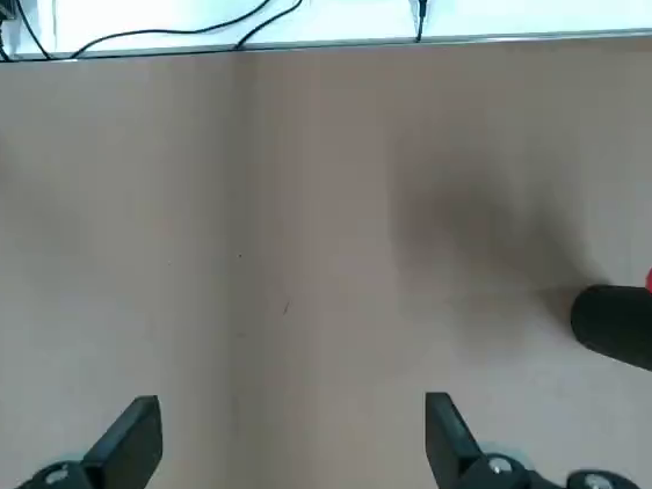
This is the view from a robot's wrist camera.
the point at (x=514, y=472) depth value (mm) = 94
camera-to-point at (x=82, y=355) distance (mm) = 635
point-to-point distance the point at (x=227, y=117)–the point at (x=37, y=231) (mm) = 323
